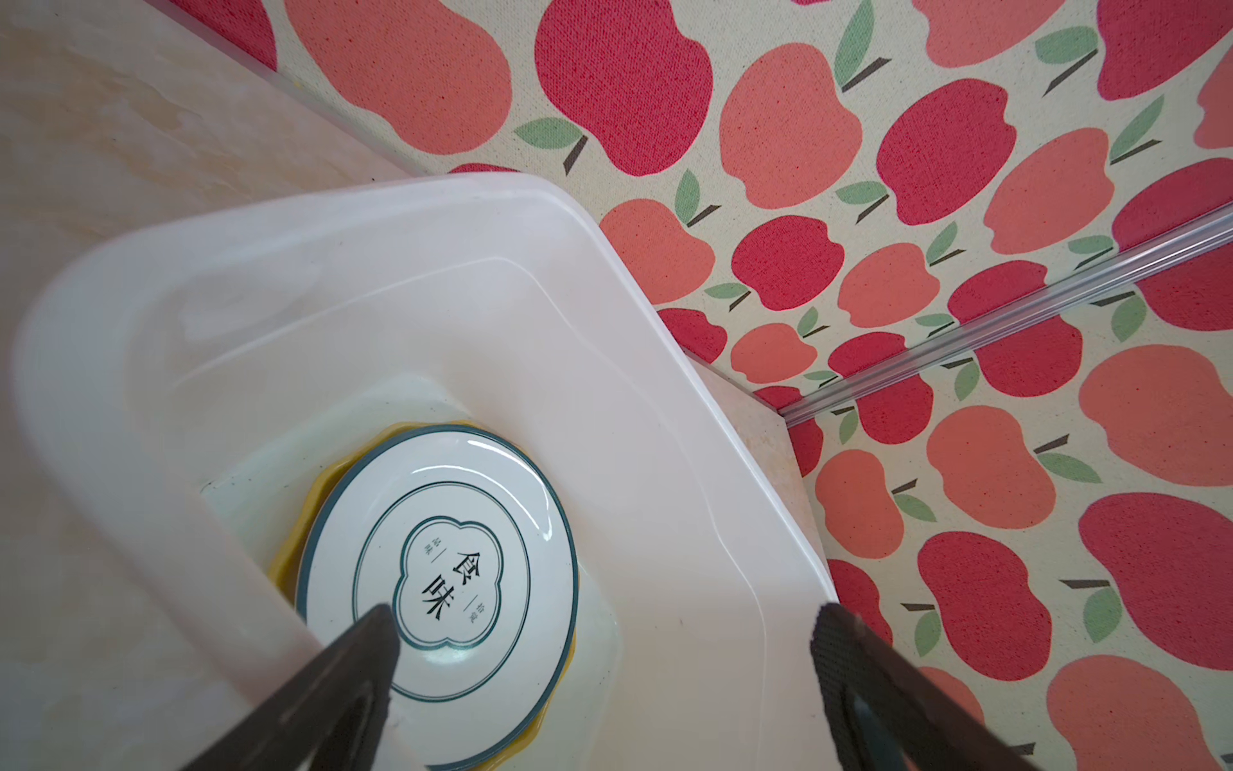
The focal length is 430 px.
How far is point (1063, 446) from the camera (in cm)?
63.1
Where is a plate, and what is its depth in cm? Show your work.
Location: (438, 534)
Edges: (354, 465), (548, 696)
Apparent size = sqrt((548 - 354)^2 + (696 - 465)^2) = 302 px
True size ≈ 18.9 cm
Depth = focal length * true size / apparent size = 430 * 18.9 / 302 = 26.9 cm
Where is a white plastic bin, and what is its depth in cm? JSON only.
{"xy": [481, 252], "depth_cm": 23.7}
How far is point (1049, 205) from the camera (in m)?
0.58
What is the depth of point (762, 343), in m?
0.76
